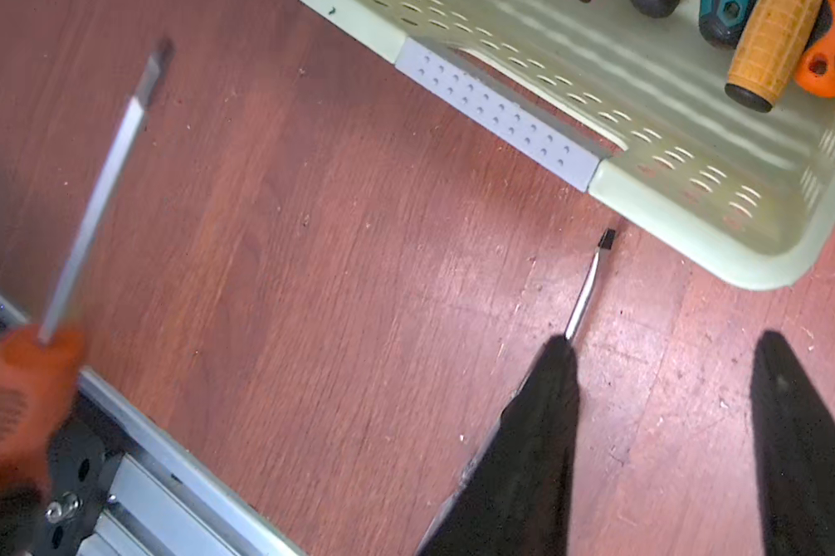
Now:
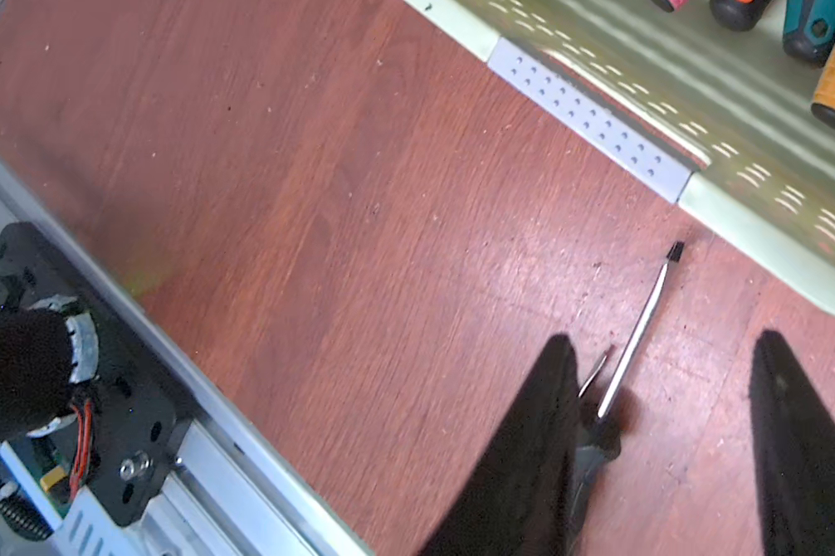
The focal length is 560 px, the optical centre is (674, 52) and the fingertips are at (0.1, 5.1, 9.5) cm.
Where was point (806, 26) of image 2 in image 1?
[719, 9]
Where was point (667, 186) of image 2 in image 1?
[577, 175]
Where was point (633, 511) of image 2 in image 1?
[582, 496]
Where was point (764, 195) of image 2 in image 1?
[677, 176]
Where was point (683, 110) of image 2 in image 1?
[606, 99]
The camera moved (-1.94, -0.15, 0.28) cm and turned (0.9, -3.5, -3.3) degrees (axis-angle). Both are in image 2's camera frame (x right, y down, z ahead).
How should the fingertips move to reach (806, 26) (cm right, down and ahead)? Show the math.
In image 1: (719, 9)
Lens distortion: small
With the camera's turn undone = (719, 9) rotated by (-0.9, 3.5, 3.3) degrees = (756, 21)
Disparity in x = 756 - 806 = -50 px
Pixels from centre = 756 - 674 = 82 px
Depth = (focal length × move right - pixels from centre × move ahead) / disparity = (560 × (-1.94) - 82 × 0.28) / (-50) = (-1086.4 - 22.96) / (-50) = -1109.36 / (-50) = 22.2 cm
Right of the camera = (x - centre x) × depth / focal length = (806 - 674) × 22.2 / 560 = 5.2 cm
Down from the camera = (y - centre y) × depth / focal length = (26 - 52) × 22.2 / 560 = -1.0 cm
From the fingertips = (right, down, depth) - fingertips = (5.2, -1.0, 22.2) - (0.1, 5.1, 9.5) = (5.1, -6.1, 12.7) cm
Between the fingers? no
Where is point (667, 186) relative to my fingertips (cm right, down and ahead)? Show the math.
In image 1: (577, 175)
Lens distortion: small
With the camera's turn undone = (577, 175) rotated by (-0.9, 3.5, 3.3) degrees = (605, 178)
Disparity in x = 605 - 667 = -62 px
Pixels from centre = 605 - 674 = -69 px
Depth = (focal length × move right - pixels from centre × move ahead) / disparity = (560 × (-1.94) - (-69) × 0.28) / (-62) = (-1086.4 - (-19.32)) / (-62) = -1067.08 / (-62) = 17.2 cm
Right of the camera ≈ -0.2 cm
Down from the camera ≈ 3.9 cm
From the fingertips = (right, down, depth) - fingertips = (-0.2, 3.9, 17.2) - (0.1, 5.1, 9.5) = (-0.3, -1.2, 7.7) cm
Between the fingers? no
